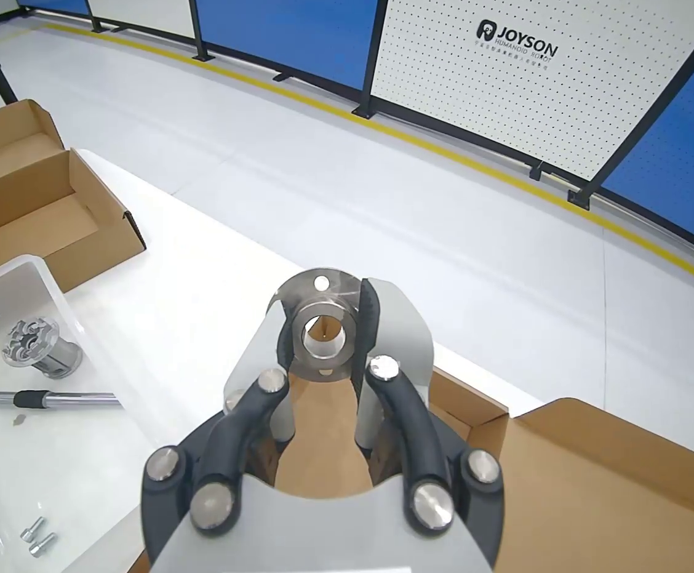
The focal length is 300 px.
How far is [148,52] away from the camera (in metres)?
1.927

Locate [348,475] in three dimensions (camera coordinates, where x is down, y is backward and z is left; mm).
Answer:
(183, -282, -1)

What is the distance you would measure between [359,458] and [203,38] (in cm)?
255.0

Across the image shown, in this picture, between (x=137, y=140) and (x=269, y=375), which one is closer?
(x=269, y=375)

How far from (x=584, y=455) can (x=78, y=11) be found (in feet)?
12.493

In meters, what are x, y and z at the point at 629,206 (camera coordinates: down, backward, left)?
(-0.399, -1.424, -1.423)

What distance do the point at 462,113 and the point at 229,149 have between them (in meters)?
1.188

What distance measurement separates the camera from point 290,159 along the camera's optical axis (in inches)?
54.75

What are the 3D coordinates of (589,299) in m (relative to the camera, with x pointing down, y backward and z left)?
(0.055, -1.136, -0.945)

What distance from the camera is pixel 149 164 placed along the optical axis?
1257mm

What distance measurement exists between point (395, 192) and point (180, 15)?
189.9 cm

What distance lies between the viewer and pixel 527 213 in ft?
4.519

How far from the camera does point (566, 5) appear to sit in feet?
3.365

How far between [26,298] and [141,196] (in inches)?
9.24

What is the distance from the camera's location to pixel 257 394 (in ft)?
0.262

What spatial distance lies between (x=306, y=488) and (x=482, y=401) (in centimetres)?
18.6

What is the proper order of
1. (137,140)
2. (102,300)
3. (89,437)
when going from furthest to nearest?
(137,140) → (102,300) → (89,437)

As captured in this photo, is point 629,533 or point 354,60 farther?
point 354,60

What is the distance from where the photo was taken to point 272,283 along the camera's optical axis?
399mm

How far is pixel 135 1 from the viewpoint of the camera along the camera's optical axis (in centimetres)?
178.2

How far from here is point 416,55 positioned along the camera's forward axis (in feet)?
4.566

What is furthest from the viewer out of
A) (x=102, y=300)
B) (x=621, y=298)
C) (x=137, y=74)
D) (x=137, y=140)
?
(x=137, y=74)

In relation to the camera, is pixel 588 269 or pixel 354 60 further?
pixel 354 60
